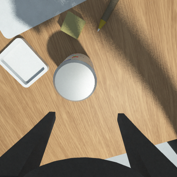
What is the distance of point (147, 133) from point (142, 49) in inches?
9.59

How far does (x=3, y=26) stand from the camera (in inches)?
11.46

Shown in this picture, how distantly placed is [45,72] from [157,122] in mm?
334

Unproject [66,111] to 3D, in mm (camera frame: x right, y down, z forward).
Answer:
(-59, 62, 366)

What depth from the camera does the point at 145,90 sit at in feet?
1.146

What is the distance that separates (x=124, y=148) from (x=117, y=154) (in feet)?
0.102

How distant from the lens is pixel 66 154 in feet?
1.373

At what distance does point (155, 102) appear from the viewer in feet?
1.186

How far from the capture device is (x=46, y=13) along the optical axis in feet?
0.931

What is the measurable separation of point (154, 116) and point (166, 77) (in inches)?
4.48

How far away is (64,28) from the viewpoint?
26.1 centimetres

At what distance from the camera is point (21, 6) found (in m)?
0.278

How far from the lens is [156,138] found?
1.326 ft

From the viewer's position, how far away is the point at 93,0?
27.7 cm

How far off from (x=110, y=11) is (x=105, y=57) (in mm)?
96

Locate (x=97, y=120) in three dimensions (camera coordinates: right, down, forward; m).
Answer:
(0.025, 0.090, 0.378)

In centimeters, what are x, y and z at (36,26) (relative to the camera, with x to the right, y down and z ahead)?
(-11.2, -13.5, 29.2)
